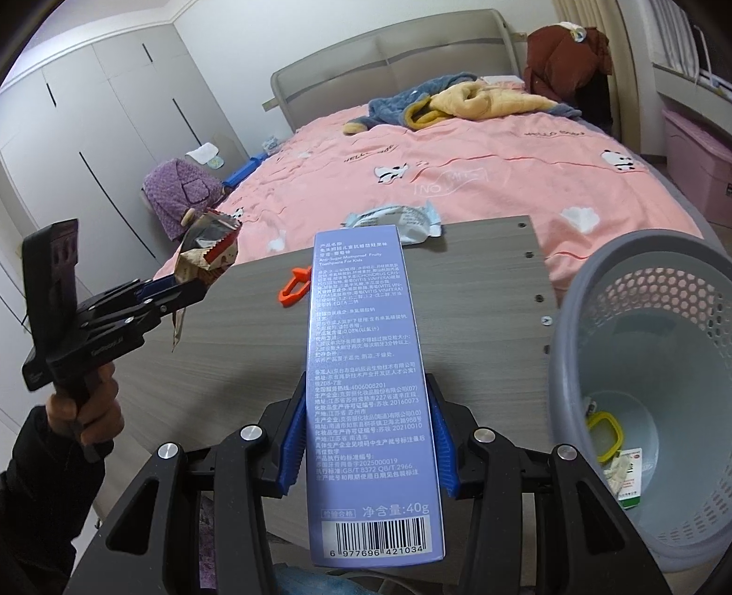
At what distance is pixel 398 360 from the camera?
0.338 ft

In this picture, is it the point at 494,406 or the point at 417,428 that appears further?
the point at 494,406

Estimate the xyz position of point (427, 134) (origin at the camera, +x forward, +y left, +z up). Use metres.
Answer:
(0.785, -0.191, 0.515)

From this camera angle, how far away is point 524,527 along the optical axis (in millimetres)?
99

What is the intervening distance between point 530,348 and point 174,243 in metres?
2.171

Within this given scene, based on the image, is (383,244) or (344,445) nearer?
(344,445)

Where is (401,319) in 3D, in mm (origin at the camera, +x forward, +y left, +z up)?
(113, -14, -9)

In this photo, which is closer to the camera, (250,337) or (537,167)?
(250,337)

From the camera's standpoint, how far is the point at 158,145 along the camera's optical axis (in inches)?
60.22

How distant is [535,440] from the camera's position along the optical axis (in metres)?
0.131

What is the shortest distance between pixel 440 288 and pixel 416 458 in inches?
6.96

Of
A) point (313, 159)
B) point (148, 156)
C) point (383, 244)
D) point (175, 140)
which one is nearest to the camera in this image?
point (383, 244)

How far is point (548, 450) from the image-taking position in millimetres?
123

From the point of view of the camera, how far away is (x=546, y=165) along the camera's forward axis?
41.3cm

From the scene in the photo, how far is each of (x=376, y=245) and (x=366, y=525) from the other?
0.119 metres

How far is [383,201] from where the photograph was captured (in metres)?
0.533

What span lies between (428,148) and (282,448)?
677 mm

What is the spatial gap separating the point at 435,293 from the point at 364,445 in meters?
0.172

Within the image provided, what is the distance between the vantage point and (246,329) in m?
0.307

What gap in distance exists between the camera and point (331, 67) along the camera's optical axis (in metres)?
1.670

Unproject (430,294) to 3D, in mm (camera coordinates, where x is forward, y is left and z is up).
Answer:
(240, -55, 3)

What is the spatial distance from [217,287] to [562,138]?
858 millimetres

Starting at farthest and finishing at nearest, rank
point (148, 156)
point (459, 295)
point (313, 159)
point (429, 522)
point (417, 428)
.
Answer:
point (148, 156) > point (313, 159) > point (459, 295) > point (417, 428) > point (429, 522)
